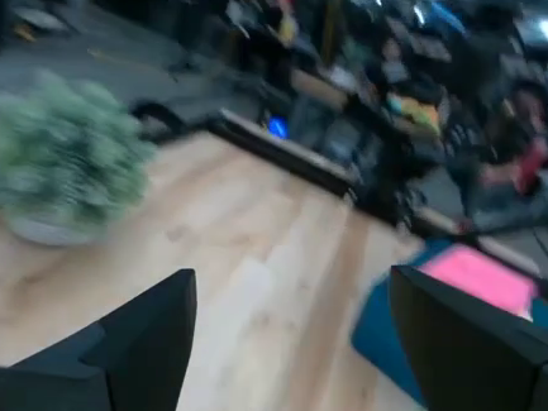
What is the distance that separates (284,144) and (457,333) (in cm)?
81.9

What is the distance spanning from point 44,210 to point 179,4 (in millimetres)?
4431

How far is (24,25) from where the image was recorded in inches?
126.65

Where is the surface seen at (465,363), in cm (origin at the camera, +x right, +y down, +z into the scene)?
(3.4, 2.9, 7.5)

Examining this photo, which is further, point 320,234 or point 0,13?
point 0,13

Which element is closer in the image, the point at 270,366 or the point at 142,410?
the point at 142,410

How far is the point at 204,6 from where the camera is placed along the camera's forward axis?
160.57 inches

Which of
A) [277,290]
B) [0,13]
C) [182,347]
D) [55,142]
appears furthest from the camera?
[0,13]

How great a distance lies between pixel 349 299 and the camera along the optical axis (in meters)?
0.478

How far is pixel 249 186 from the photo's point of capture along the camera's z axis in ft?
2.076

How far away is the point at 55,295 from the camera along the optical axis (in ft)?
1.022

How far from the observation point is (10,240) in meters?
0.340

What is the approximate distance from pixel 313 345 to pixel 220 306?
0.311 feet

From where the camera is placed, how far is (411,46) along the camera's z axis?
1.956 feet

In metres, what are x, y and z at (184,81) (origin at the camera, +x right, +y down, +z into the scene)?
(-0.812, -1.116, 3.674)

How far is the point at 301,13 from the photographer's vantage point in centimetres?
333.4

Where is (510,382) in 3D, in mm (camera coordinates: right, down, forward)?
(36, 27, 64)

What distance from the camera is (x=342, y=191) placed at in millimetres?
760

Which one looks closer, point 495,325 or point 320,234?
point 495,325

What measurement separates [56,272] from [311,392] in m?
0.235

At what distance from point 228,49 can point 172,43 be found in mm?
638

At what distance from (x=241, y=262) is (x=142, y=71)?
142.57 inches

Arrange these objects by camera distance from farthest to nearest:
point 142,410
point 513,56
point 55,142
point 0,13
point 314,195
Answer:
point 0,13
point 314,195
point 513,56
point 55,142
point 142,410
